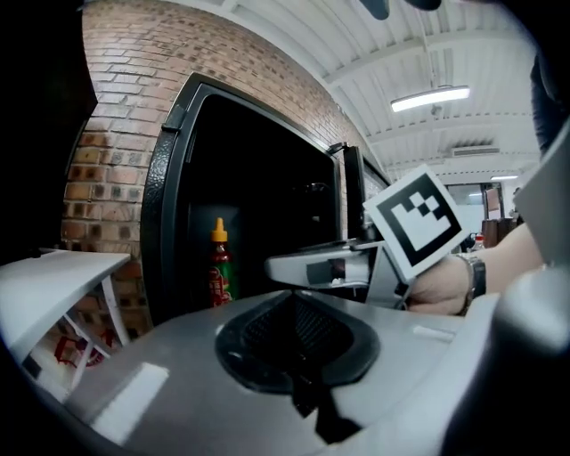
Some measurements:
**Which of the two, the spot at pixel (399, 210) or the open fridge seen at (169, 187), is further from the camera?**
the open fridge seen at (169, 187)

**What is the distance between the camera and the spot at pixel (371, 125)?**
approximately 78.2 inches

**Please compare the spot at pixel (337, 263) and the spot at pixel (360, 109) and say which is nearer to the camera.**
the spot at pixel (337, 263)

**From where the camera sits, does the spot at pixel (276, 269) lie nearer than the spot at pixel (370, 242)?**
no

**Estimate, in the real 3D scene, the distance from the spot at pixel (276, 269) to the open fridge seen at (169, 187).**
approximately 5.4 inches

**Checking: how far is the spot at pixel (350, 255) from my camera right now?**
approximately 4.1 inches

